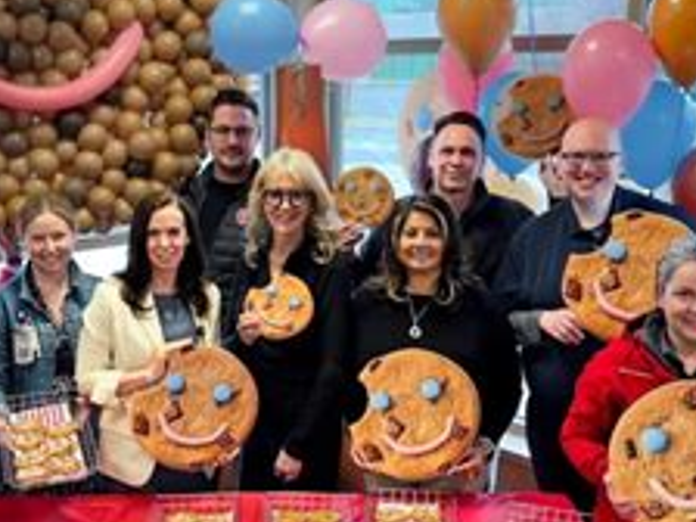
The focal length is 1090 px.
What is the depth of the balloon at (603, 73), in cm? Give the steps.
Edges: (614, 18), (614, 129)
Real size ≈ 33.3 cm
Size in the image = 129 - 18 = 111 px
Distance = focal length · real size / size in the image = 1090 · 33.3 / 111 = 327.0 cm
